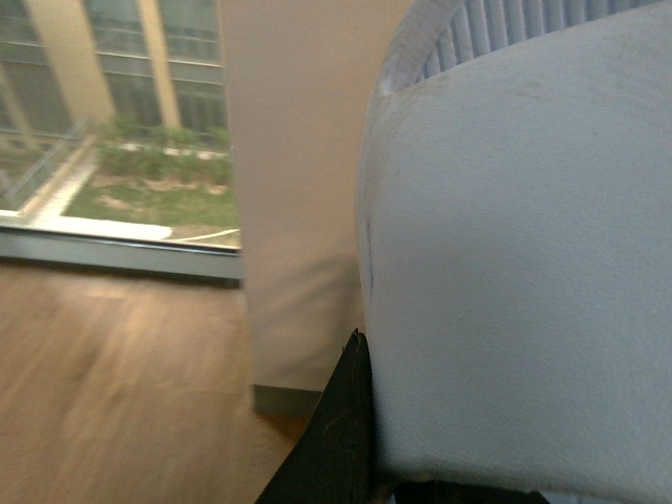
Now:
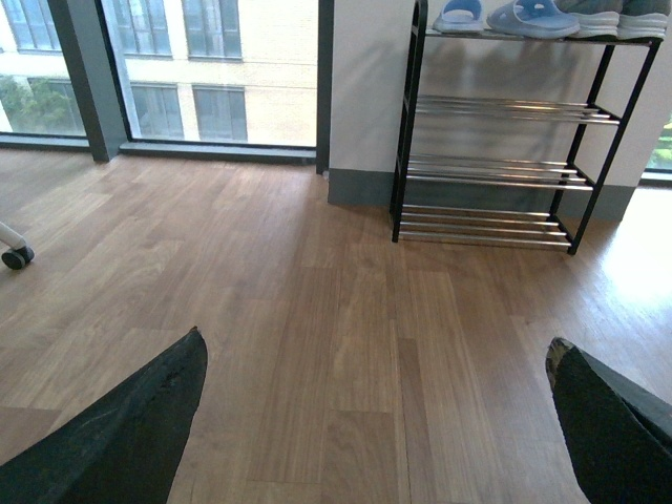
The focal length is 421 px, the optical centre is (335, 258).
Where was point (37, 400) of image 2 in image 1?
out of view
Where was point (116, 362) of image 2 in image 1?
out of view
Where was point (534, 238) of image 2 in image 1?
hidden
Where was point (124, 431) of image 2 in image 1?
on the gripper
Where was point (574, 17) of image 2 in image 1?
out of view
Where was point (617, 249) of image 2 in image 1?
hidden
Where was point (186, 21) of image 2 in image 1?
out of view
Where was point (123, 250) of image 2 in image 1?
out of view
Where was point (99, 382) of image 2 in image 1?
out of view
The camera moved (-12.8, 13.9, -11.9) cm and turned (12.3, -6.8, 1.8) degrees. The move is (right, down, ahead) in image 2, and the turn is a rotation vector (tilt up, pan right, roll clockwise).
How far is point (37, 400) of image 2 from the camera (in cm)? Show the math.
Same point in image 1: out of view, so can't triangulate
Depth ≈ 68.6 cm
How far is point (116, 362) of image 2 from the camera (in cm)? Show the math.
Same point in image 1: out of view, so can't triangulate
Depth ≈ 75.7 cm
